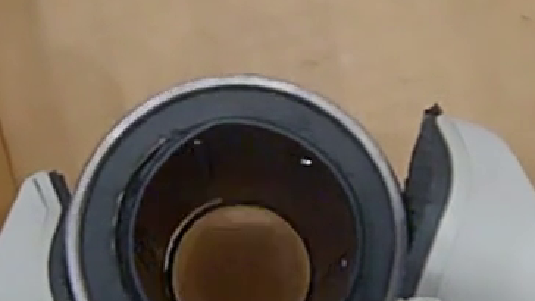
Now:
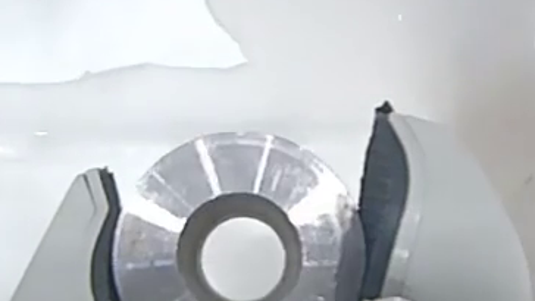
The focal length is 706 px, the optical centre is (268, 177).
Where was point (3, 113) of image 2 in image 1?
out of view
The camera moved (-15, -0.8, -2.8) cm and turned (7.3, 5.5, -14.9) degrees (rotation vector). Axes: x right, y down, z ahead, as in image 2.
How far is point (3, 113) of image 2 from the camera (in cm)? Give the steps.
Same point in image 1: out of view, so can't triangulate
Depth ~ 20.8 cm
